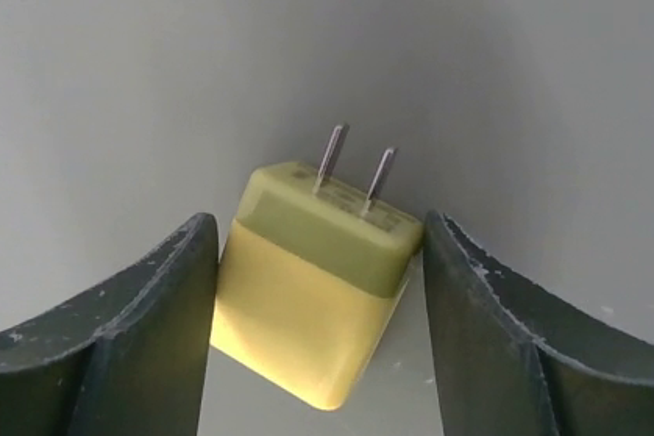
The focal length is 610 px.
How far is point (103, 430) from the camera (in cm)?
7.2
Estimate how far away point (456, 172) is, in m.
0.149
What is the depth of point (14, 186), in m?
0.196
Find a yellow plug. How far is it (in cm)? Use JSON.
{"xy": [312, 277], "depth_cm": 13.3}
